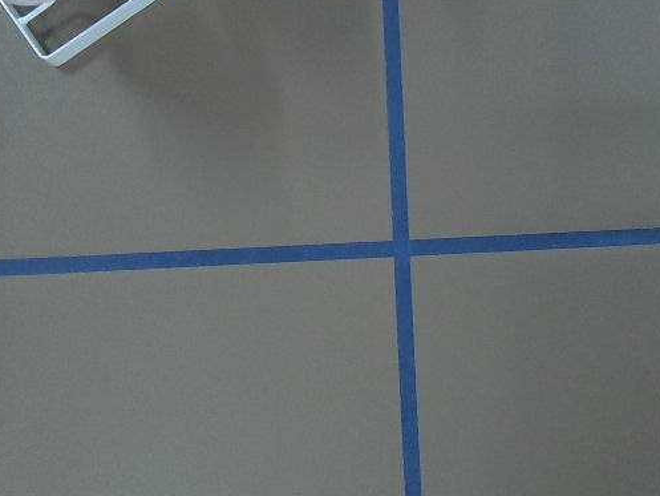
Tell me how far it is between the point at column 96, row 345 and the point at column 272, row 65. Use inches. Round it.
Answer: around 8 inches
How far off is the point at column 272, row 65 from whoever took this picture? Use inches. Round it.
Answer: around 15 inches
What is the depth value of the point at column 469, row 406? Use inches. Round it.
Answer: around 15 inches
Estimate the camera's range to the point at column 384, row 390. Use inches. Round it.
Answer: around 15 inches
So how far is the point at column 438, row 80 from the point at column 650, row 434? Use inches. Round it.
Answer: around 10 inches
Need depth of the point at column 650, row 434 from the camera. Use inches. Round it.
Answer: around 14 inches
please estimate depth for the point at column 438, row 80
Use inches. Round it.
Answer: around 15 inches
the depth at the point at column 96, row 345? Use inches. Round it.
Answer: around 15 inches
